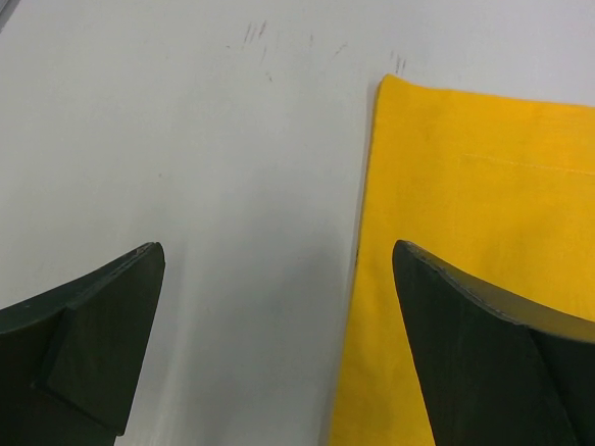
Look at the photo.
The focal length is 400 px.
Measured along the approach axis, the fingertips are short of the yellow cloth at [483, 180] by 2.4 in.
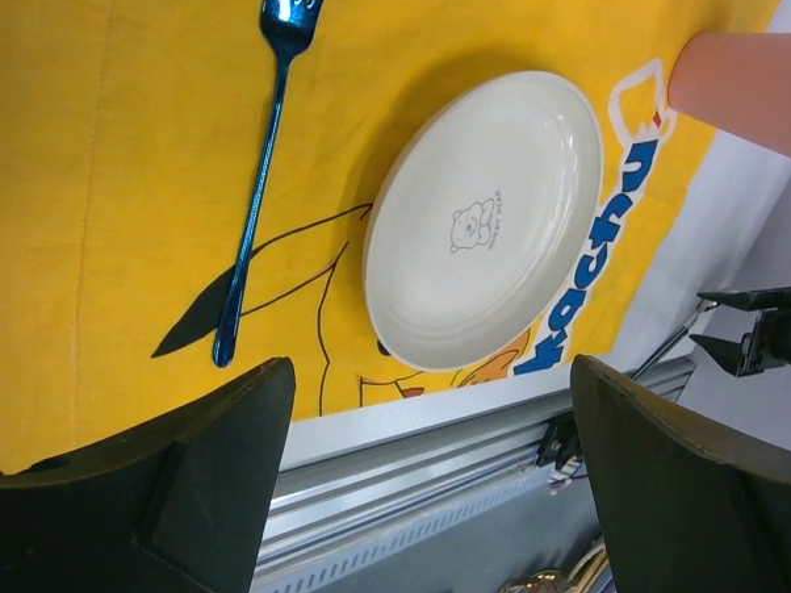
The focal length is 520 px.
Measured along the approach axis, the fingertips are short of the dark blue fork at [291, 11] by 5.6 in.
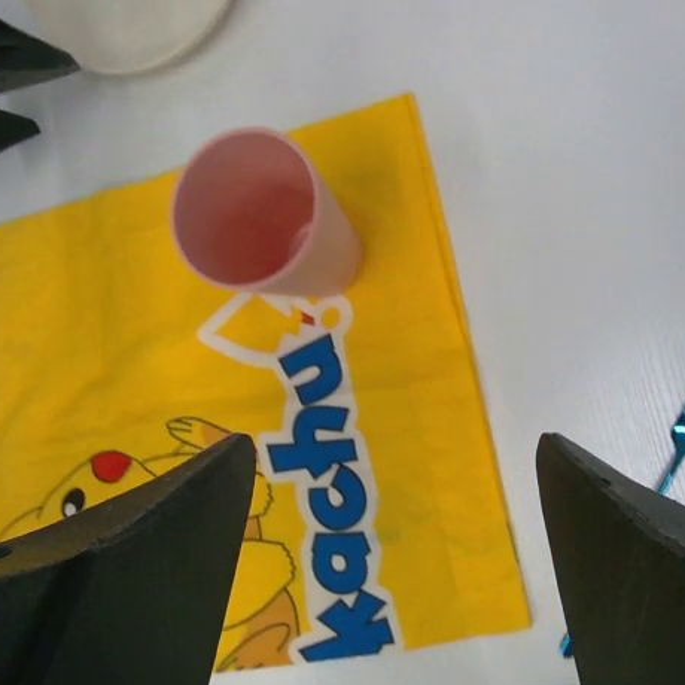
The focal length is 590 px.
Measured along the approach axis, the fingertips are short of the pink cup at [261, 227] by 9.5 in.
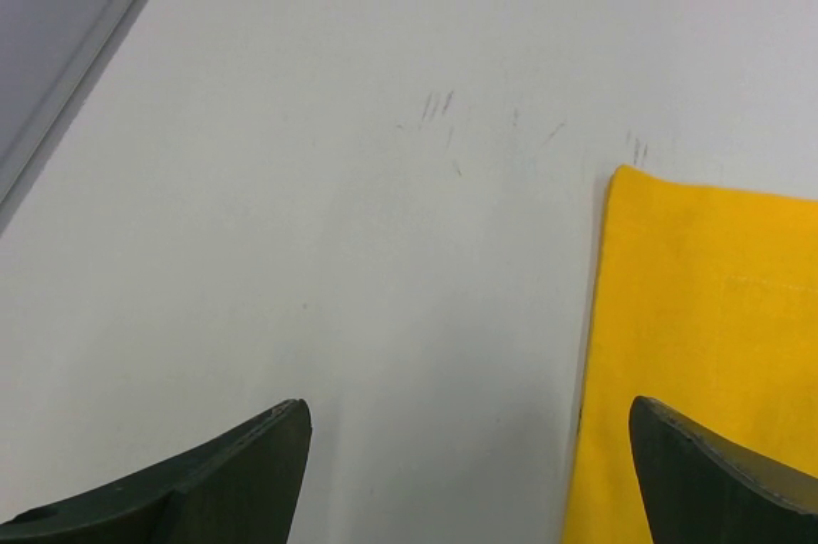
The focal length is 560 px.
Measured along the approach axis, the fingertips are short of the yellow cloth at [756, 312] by 2.4 in.
